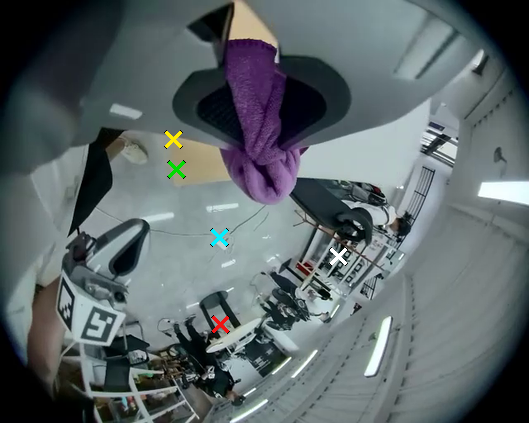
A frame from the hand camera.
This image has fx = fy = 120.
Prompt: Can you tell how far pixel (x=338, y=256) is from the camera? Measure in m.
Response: 2.87

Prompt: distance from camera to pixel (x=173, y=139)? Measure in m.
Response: 0.22

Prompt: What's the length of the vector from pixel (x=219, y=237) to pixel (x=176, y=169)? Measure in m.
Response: 1.26

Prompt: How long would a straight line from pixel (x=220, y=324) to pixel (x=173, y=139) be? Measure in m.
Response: 4.04

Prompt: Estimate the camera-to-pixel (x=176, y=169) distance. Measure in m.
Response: 0.26

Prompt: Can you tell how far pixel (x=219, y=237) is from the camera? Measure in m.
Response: 1.41

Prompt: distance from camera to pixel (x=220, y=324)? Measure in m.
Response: 2.54

